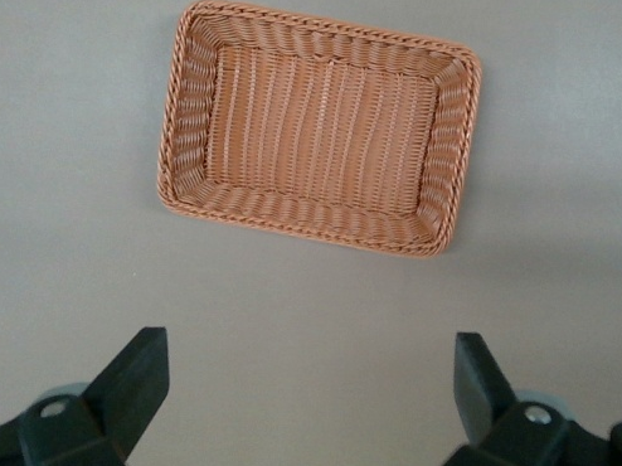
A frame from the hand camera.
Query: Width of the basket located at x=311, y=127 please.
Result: 0.244 metres
